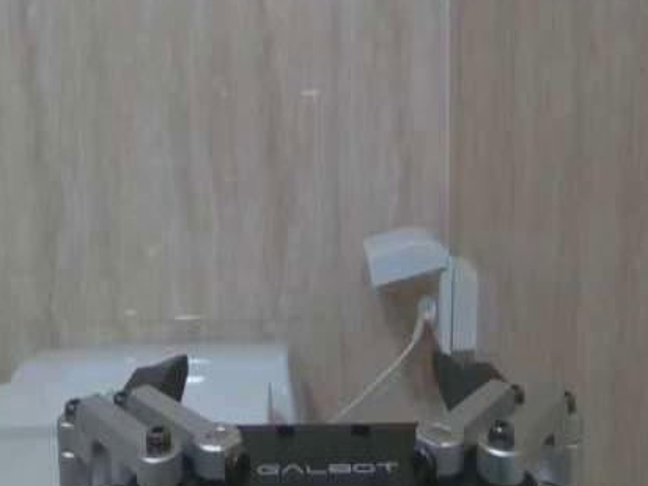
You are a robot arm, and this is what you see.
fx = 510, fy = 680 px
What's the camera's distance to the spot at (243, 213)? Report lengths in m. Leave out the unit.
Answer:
0.863
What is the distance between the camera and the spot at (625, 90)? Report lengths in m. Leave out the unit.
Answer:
0.404
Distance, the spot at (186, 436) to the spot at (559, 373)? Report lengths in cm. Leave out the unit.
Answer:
46.3
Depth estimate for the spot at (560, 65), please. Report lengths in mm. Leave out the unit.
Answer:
496
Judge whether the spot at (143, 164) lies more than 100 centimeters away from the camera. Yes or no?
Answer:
No.
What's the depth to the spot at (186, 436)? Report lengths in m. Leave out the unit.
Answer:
0.137
